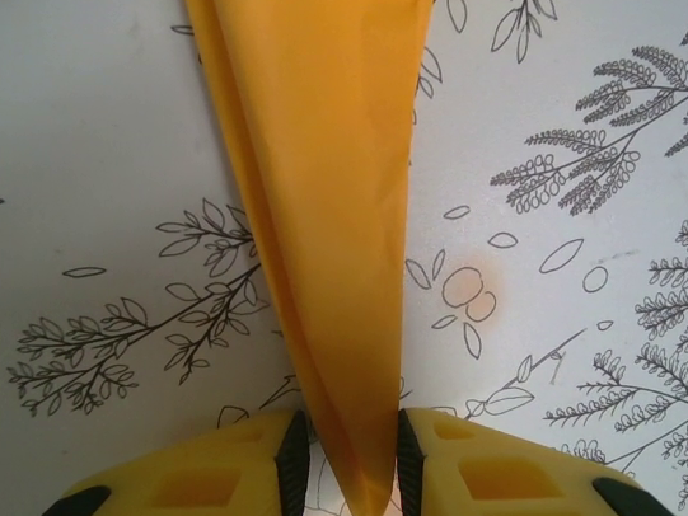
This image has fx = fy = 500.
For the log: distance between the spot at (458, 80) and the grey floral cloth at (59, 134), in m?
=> About 0.064m.
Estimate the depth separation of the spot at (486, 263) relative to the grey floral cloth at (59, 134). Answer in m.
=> About 0.027m.
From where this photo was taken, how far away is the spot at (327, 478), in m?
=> About 0.099m.
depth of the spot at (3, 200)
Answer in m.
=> About 0.070m.
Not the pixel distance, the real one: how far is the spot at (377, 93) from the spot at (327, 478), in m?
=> About 0.074m.
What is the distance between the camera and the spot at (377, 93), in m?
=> About 0.080m.
